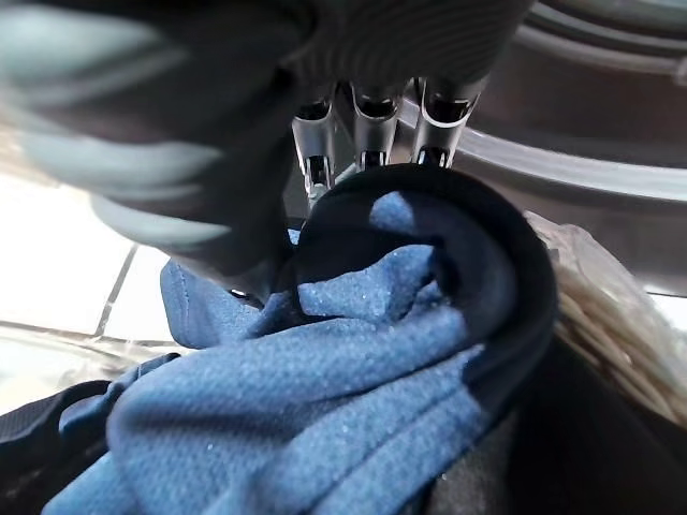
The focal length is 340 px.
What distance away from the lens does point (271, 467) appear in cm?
6.2

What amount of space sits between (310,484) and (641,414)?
7.7 cm

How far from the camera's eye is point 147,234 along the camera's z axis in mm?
75

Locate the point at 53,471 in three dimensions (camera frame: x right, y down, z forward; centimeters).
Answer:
(-9.5, 6.8, 11.6)

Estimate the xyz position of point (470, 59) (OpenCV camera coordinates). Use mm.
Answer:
(29, -43, 68)

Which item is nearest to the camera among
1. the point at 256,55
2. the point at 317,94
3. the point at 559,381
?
the point at 256,55

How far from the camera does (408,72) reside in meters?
0.068

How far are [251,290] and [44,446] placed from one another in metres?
0.096

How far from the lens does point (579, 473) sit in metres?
0.064

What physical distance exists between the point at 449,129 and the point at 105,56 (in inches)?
3.89

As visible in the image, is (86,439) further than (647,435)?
Yes

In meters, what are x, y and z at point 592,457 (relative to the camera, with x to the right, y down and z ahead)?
(0.051, 0.035, 0.065)

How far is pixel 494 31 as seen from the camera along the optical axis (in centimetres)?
6.2

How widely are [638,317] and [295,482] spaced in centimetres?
15.1

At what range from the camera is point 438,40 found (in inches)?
2.41

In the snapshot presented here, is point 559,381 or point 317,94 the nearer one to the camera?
point 559,381

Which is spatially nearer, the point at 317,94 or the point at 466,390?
the point at 466,390

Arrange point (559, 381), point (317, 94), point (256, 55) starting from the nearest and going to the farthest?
1. point (256, 55)
2. point (559, 381)
3. point (317, 94)

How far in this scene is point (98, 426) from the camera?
0.125 meters

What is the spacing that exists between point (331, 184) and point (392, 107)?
0.132 feet

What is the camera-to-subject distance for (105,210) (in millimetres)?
71

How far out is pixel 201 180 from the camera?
2.54 inches
